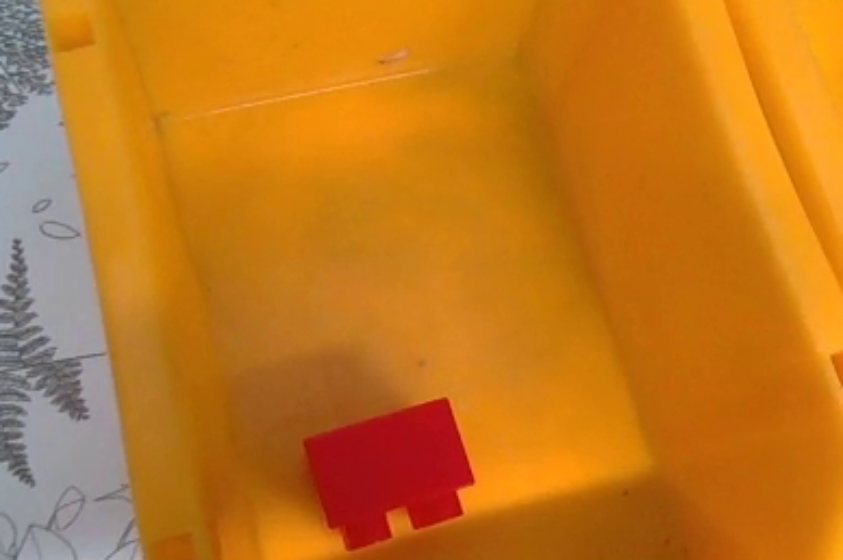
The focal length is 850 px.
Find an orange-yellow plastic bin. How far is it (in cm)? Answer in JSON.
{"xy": [420, 135], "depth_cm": 22.6}
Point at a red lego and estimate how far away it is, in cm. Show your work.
Location: (400, 461)
Opposite edges: (321, 497), (464, 452)
Size in the image = √((464 - 321)² + (497 - 452)²) = 150 px
Physical size ≈ 3.3 cm
Distance from the camera = focal length · physical size / size in the image = 850 · 3.3 / 150 = 18.7 cm
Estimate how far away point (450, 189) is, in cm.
22.3
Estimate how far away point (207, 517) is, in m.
0.132
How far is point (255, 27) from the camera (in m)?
0.194
